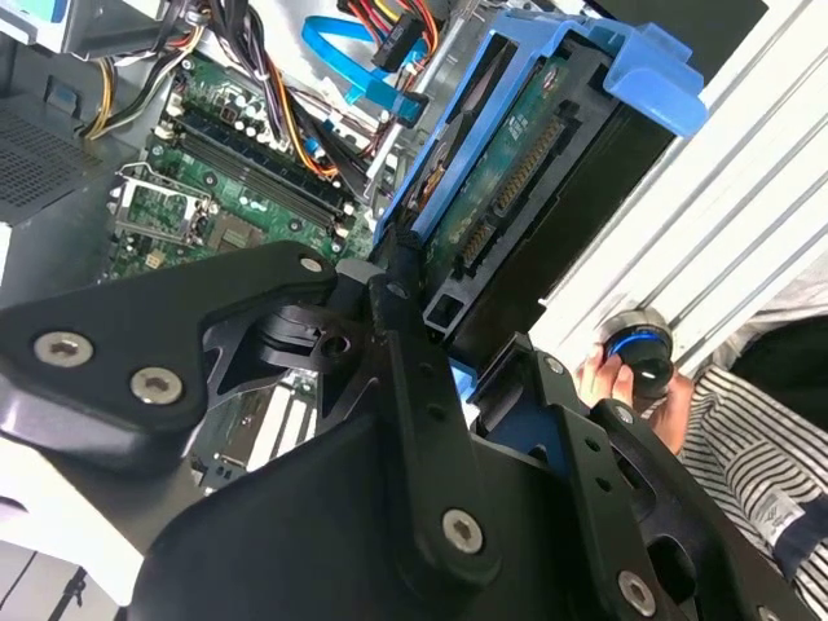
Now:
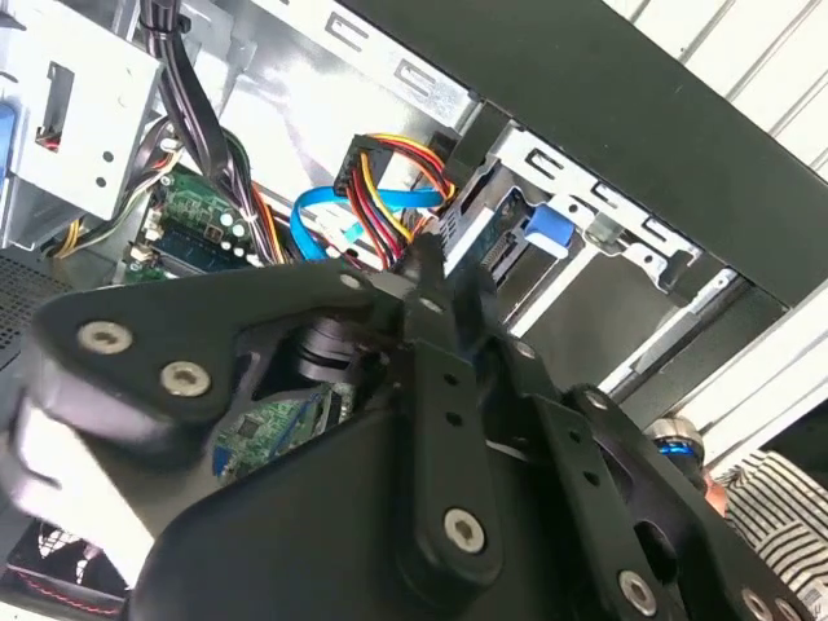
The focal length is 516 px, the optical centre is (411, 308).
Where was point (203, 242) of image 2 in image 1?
[219, 124]
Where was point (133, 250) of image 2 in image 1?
[157, 130]
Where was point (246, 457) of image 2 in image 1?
hidden
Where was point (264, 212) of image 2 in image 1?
[275, 75]
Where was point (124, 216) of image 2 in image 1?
[148, 101]
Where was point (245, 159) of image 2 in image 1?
[258, 19]
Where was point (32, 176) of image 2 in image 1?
out of view
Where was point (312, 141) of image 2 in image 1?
hidden
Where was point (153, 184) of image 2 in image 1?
[175, 66]
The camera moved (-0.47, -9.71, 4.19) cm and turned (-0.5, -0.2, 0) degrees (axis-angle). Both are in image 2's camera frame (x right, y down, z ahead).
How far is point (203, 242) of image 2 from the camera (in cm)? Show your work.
Same point in image 1: (219, 124)
Lens distortion: small
Corrected for the turn = (219, 124) rotated by (0.5, 0.2, 0) degrees = (220, 119)
Shift in y = 119 - 242 = -123 px
Pixels from centre = 119 - 308 = -189 px
Depth = (focal length · move down - pixels from centre · move ahead) / shift = (516 · (-9.71) - (-189) · 4.19) / (-123) = (-5010.36 - (-791.91)) / (-123) = -4218.45 / (-123) = 34.3 cm
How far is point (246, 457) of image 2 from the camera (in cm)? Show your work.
Same point in image 1: hidden, so can't triangulate
Estimated depth ≈ 45.6 cm
